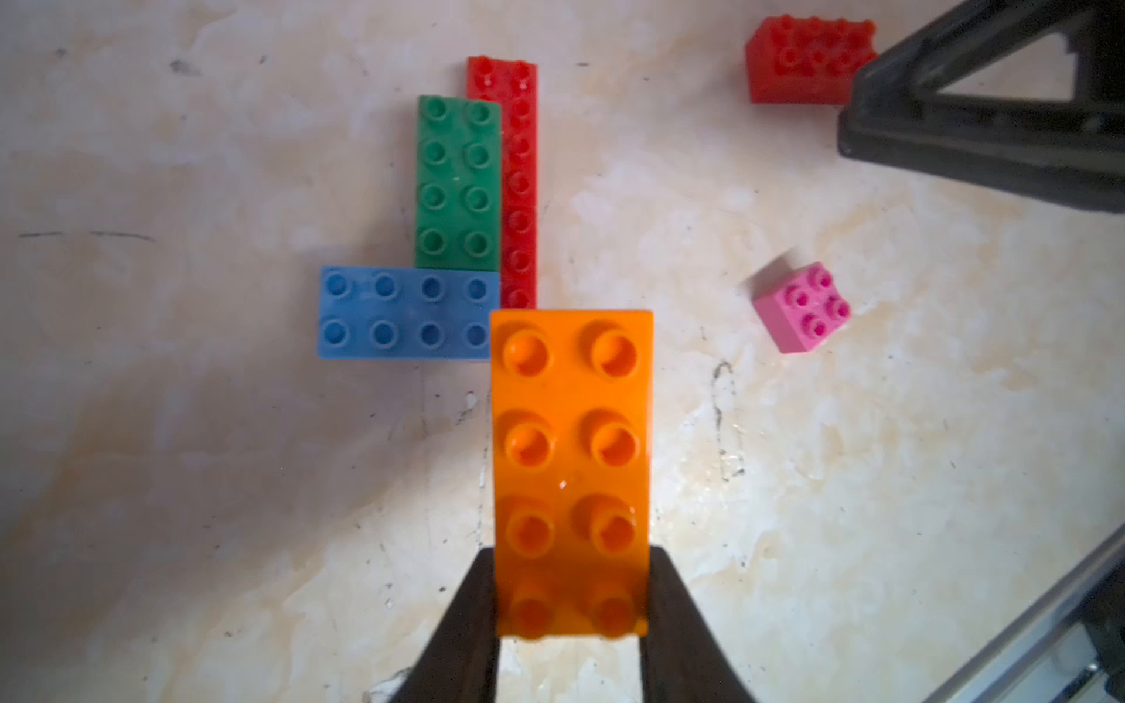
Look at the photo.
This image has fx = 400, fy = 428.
If a flashlight at the blue brick located at (x=392, y=313) were aimed straight at the small pink studded square brick located at (x=803, y=311), which way across the photo would its beam point, right or left? right
If a scanner read the photo column by column starting from the right, which would it reach first: the orange brick located at (x=572, y=359) or the small pink studded square brick located at (x=803, y=311)? the small pink studded square brick
Suppose the orange brick located at (x=572, y=359) gets towed away from the blue brick located at (x=392, y=313). Which side of the orange brick located at (x=572, y=359) is at the back, right or left? left
Which fits the blank to make this true, closer to or farther from: 'the small pink studded square brick located at (x=803, y=311) is ___ the camera than the orange brick located at (x=572, y=359)'? farther from
Which wording, farther from or closer to, turns 'the orange brick located at (x=572, y=359) is ___ the lens than the small pink studded square brick located at (x=803, y=311)' into a correct statement? closer to
